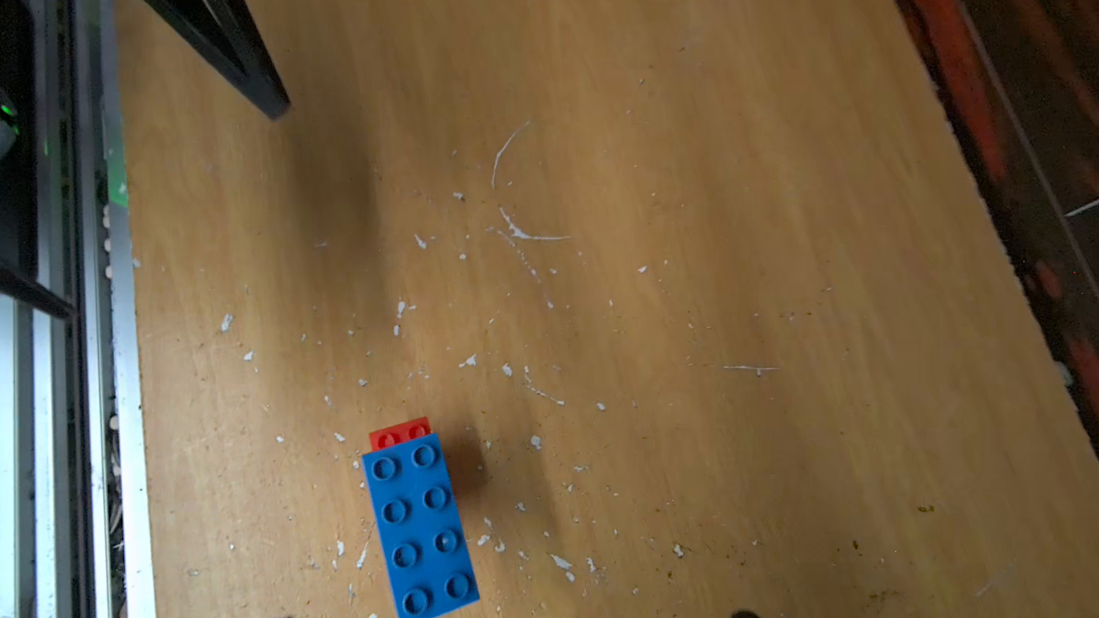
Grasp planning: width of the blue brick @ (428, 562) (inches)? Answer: 1.2
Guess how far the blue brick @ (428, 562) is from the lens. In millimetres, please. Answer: 181
